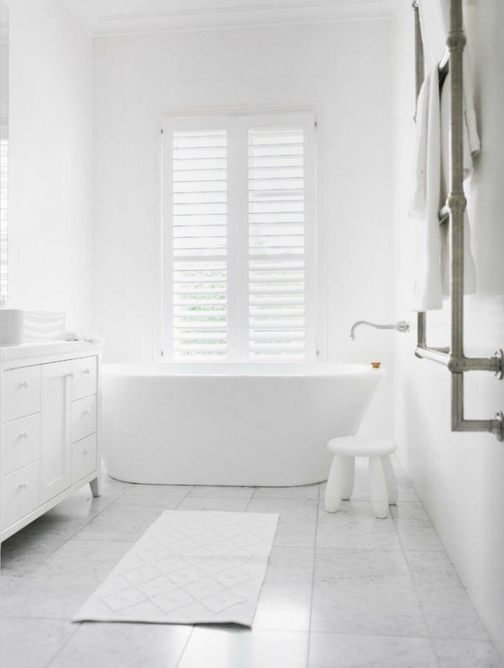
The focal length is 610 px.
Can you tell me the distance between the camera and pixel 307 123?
398 centimetres

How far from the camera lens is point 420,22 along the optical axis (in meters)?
2.27

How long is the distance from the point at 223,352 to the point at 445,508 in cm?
206

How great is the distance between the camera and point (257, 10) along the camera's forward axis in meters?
3.87

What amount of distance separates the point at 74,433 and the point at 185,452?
66 cm

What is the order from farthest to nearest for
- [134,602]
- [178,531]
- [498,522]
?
[178,531]
[134,602]
[498,522]

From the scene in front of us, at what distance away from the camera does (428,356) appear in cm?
200

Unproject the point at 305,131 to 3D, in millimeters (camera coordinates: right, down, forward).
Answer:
(349, -1319, 3973)

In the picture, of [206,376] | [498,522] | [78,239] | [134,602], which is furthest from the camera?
[78,239]

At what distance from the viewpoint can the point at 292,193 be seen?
3.95 meters

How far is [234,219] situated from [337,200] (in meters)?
0.69

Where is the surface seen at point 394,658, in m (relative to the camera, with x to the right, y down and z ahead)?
(0.35, 0.81, 1.52)

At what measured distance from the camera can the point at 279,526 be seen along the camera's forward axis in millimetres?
2549

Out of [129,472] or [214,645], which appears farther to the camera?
[129,472]

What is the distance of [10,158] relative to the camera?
122 inches

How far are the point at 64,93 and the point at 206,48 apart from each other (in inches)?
39.4

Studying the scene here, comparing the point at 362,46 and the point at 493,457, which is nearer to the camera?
the point at 493,457

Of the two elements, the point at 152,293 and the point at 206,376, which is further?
the point at 152,293

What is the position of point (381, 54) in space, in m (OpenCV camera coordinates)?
(0.84, -1.81, 3.96)

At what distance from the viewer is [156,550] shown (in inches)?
89.4

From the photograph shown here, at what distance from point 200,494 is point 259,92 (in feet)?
8.55

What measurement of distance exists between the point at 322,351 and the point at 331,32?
6.83ft

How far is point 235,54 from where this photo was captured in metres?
4.05
